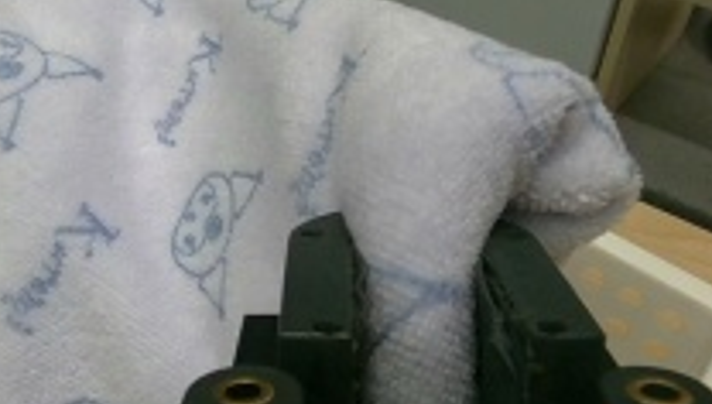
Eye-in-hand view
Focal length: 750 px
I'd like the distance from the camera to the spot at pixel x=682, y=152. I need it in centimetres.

~148.5 centimeters

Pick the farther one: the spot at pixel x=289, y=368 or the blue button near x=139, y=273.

I can't spot any blue button.

